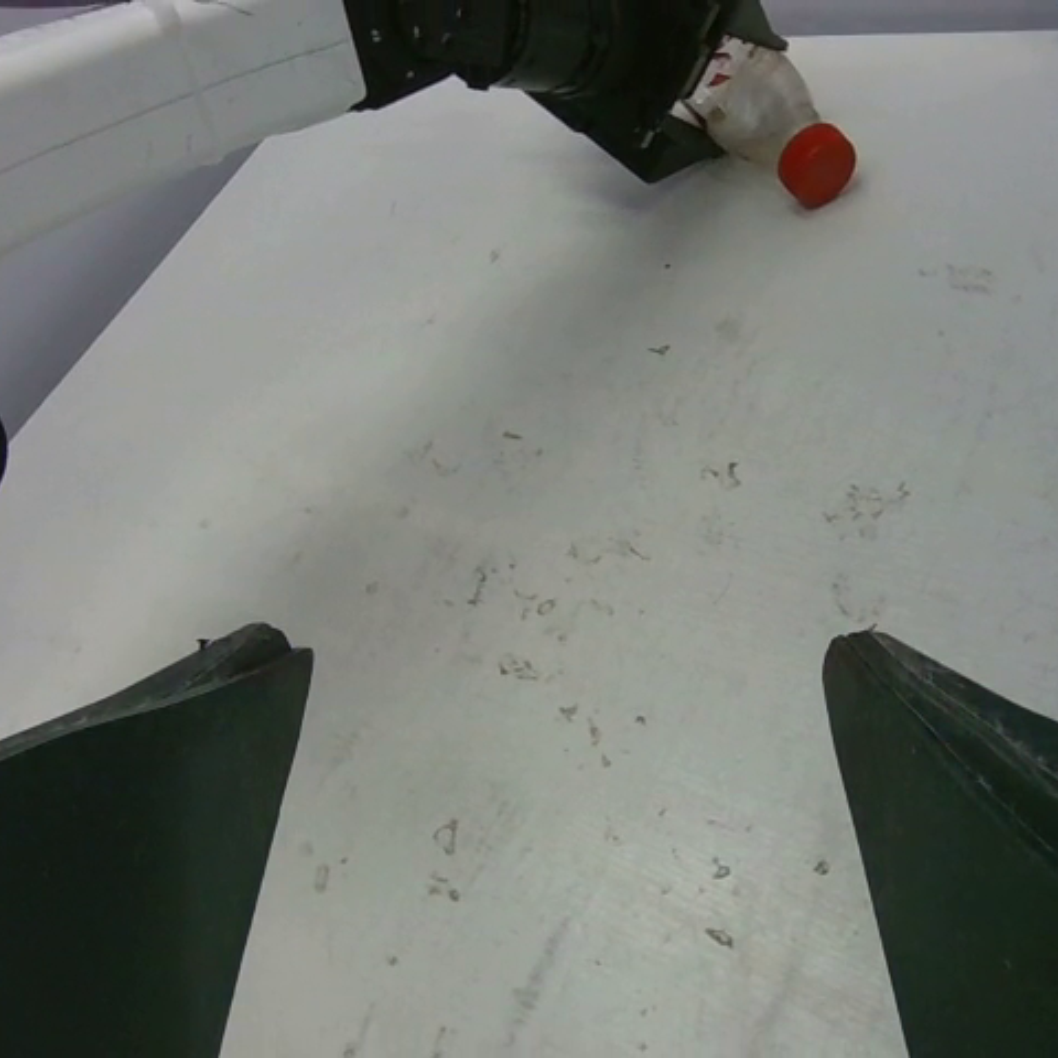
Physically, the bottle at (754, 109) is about 99 mm in length.
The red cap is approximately 41 mm in width.
